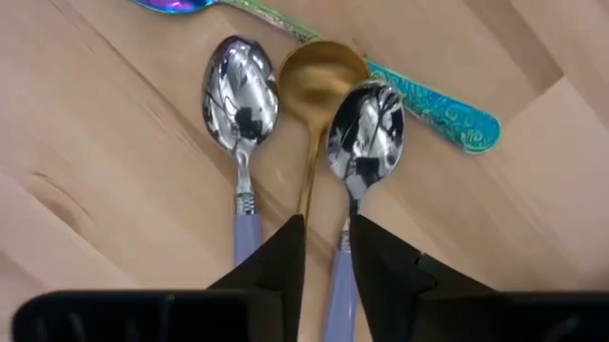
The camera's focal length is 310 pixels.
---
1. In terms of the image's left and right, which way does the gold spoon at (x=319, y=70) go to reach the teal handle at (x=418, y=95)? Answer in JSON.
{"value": "right"}
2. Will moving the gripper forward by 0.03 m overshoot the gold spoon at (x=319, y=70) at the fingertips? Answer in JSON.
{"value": false}
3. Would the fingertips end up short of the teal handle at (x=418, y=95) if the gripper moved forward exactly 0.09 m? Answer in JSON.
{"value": false}
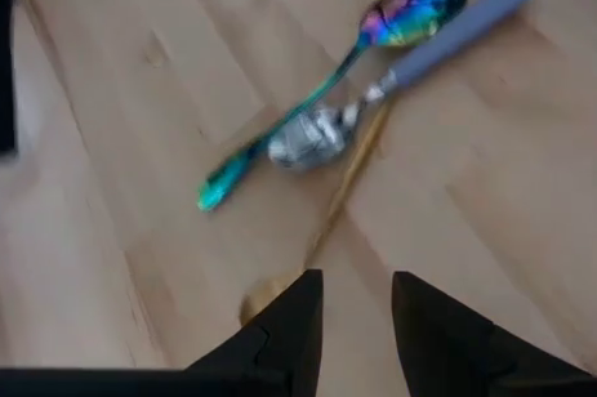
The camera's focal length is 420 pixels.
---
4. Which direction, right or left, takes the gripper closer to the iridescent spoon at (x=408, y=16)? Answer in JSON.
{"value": "right"}
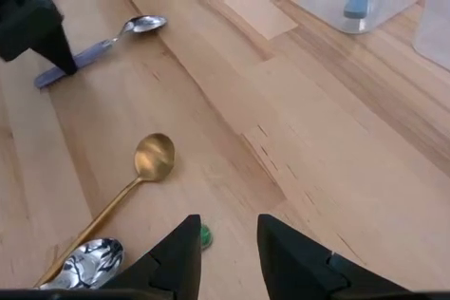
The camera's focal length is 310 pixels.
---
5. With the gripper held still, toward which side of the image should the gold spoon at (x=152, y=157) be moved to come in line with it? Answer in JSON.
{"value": "right"}
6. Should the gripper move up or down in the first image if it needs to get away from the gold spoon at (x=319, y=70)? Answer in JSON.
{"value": "down"}
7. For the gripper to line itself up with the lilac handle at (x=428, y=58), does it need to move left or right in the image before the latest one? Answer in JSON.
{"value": "right"}
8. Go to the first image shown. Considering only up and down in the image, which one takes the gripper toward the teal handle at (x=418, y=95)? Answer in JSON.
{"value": "up"}
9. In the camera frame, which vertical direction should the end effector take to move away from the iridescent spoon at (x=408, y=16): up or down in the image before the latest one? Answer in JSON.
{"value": "down"}
